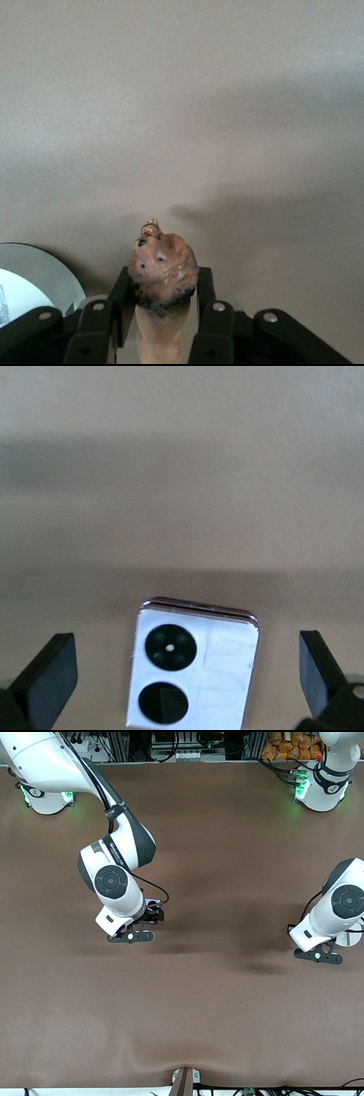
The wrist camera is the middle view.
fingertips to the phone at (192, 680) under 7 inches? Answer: yes
